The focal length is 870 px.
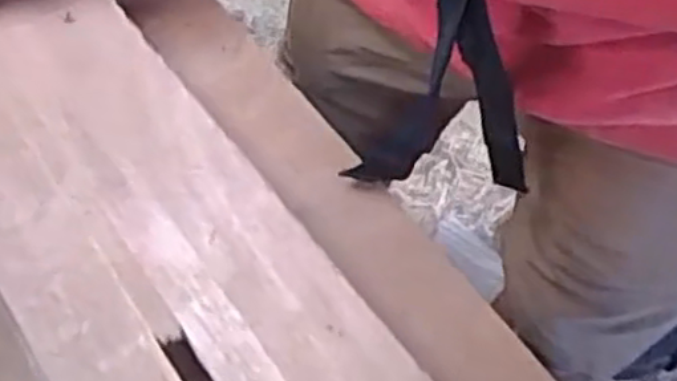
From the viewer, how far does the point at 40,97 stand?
483 mm

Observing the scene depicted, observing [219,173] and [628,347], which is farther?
[628,347]

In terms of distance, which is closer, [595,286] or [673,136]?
[673,136]

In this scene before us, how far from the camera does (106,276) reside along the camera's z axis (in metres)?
0.430

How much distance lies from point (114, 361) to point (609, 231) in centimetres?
34.1

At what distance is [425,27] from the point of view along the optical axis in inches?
21.32

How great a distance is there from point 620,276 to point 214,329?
0.315 metres

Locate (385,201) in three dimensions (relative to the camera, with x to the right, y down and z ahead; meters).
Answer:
(0.027, 0.006, 0.543)

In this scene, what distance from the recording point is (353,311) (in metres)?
0.432

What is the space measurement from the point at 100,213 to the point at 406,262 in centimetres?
18.4

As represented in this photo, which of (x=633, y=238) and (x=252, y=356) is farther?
(x=633, y=238)

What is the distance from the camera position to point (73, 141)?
1.543ft

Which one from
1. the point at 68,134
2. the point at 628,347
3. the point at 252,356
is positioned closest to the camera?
the point at 252,356

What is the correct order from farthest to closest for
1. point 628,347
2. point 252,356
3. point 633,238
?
point 628,347 > point 633,238 > point 252,356

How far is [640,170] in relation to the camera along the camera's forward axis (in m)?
0.546

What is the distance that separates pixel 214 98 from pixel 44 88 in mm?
114

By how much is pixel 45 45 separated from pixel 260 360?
0.771ft

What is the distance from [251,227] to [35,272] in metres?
0.113

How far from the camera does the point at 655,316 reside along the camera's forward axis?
664mm

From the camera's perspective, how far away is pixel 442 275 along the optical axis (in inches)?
20.64

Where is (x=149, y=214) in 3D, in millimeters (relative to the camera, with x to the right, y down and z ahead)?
(-101, 13, 455)

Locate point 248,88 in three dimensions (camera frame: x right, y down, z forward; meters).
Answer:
(-0.060, -0.067, 0.572)

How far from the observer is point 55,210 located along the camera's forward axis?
44.8cm
